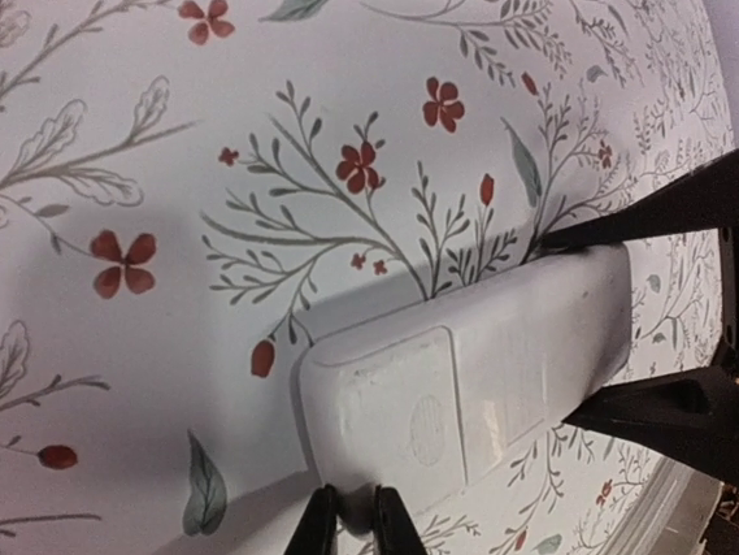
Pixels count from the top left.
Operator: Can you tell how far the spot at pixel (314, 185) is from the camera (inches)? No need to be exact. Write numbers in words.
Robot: four inches
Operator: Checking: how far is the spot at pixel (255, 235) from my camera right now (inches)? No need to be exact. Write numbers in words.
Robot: four inches
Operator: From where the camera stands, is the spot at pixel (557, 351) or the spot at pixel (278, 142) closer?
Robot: the spot at pixel (278, 142)
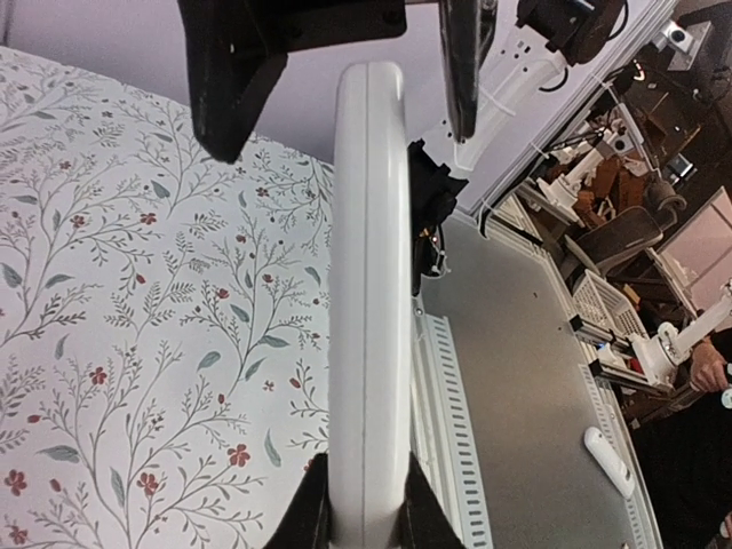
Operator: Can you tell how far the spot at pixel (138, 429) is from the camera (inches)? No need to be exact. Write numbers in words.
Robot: nine inches
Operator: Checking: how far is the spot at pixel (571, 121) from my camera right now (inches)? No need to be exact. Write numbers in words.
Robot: twenty-five inches
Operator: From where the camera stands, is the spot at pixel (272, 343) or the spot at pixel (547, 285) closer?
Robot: the spot at pixel (272, 343)
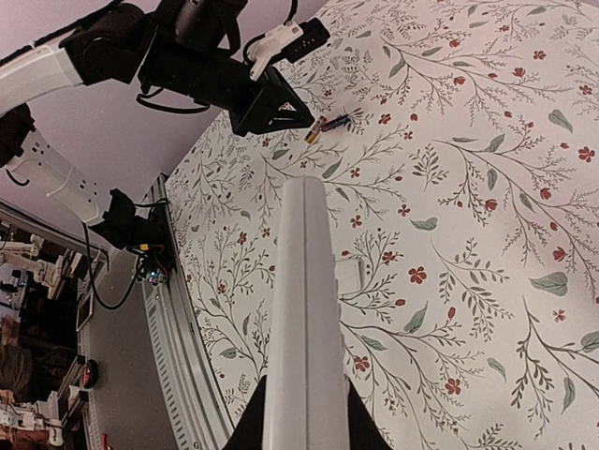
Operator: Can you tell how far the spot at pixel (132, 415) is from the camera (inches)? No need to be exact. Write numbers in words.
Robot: eighteen inches
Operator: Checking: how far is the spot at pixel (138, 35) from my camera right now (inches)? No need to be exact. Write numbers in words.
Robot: ten inches
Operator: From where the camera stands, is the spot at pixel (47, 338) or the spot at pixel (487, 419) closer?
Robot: the spot at pixel (487, 419)
